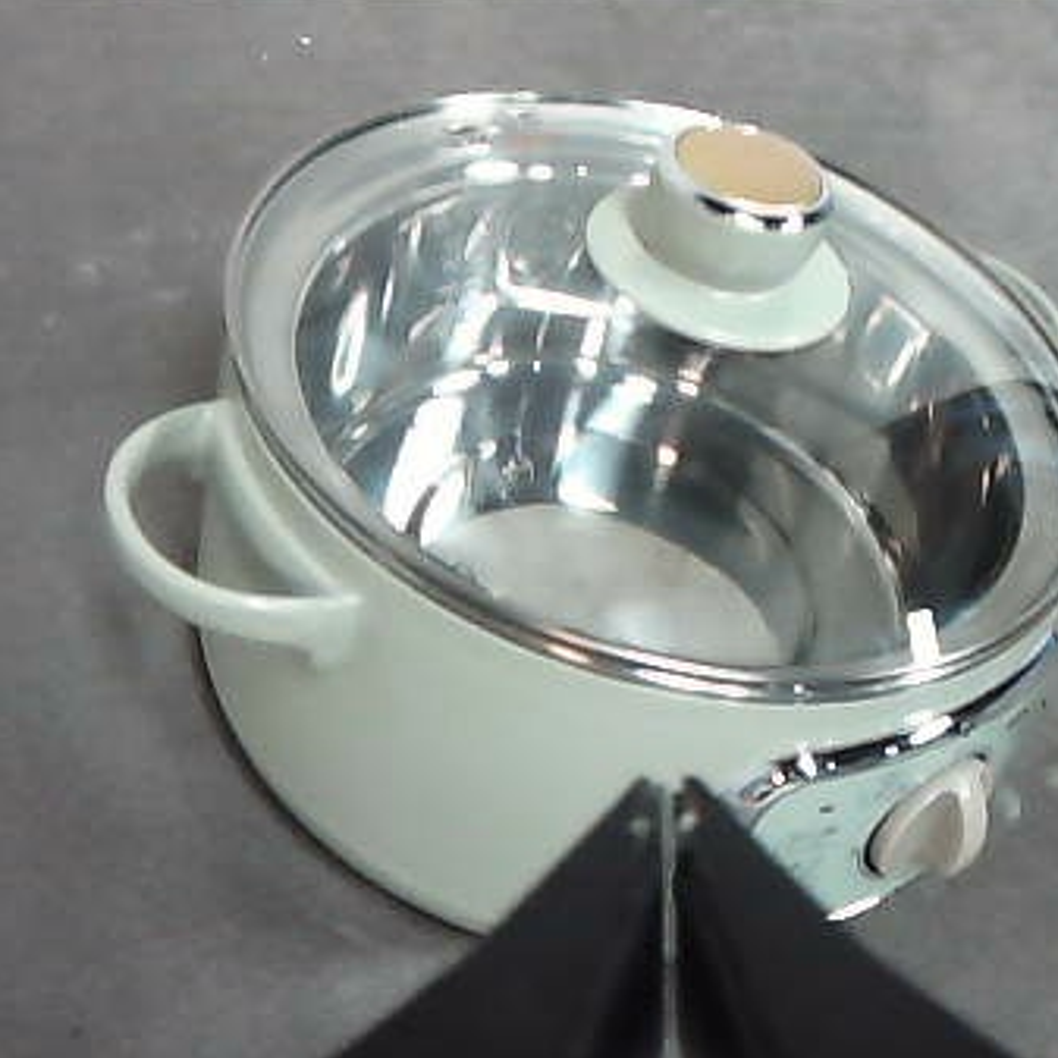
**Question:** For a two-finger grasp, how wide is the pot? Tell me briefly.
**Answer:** 224 millimetres wide.

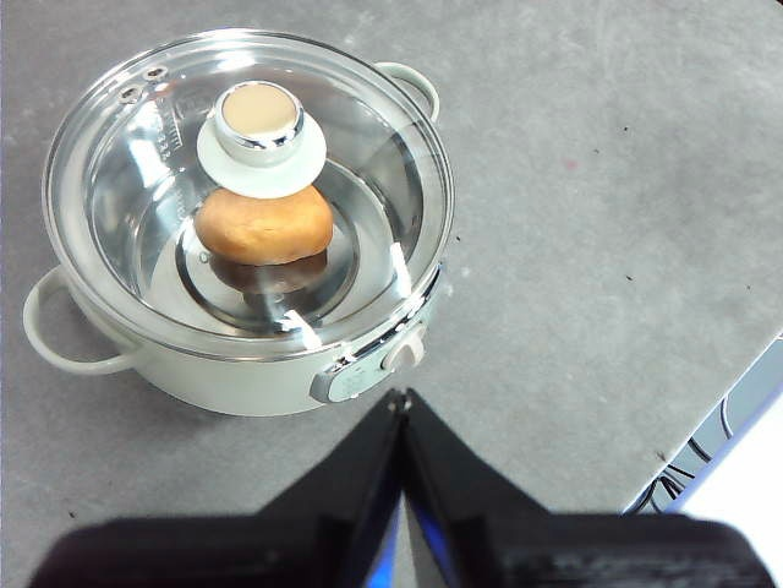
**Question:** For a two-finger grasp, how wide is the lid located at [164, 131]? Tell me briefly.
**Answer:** 243 millimetres wide.

